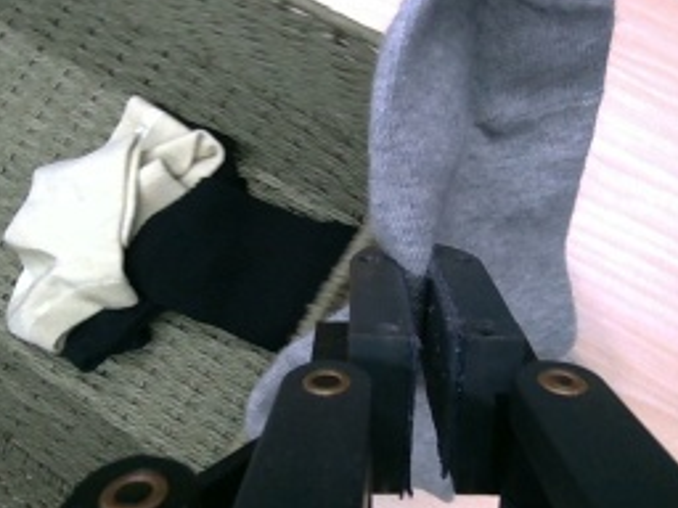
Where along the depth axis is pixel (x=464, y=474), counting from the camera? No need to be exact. 8 cm
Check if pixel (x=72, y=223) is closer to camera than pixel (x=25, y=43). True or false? True
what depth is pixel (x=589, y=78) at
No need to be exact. 11 cm
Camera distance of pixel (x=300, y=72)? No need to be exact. 29 cm
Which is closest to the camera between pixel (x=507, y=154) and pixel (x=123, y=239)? Pixel (x=507, y=154)
